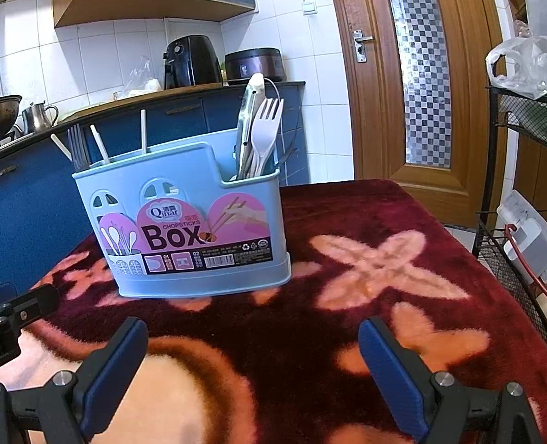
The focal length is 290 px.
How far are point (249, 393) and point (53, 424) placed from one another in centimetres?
13.0

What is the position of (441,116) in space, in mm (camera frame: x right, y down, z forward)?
(847, -541, 1178)

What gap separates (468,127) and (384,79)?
48.9cm

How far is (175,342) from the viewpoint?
0.640 feet

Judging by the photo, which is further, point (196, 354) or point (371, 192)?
point (371, 192)

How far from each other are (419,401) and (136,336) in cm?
10.0

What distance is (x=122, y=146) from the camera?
724 millimetres

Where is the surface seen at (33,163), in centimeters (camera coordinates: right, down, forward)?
(-58.5, -16.0, 50.5)

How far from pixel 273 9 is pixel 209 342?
1.79 meters

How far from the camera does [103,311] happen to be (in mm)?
239

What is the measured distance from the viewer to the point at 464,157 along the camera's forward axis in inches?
46.74

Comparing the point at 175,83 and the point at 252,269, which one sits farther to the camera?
the point at 175,83

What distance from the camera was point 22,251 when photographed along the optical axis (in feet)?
1.64

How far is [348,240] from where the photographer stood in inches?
12.59

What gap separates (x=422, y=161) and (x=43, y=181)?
1.59 metres

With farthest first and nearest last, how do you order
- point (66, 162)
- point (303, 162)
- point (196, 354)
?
point (303, 162)
point (66, 162)
point (196, 354)

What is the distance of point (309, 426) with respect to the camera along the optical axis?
0.410ft

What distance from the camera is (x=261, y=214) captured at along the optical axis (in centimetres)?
23.6

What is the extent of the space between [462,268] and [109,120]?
0.85m

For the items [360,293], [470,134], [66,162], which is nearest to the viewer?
[360,293]

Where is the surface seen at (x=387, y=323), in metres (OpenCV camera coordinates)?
(0.086, 0.073, 0.189)

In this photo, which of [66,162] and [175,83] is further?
[175,83]

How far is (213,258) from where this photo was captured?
248 millimetres
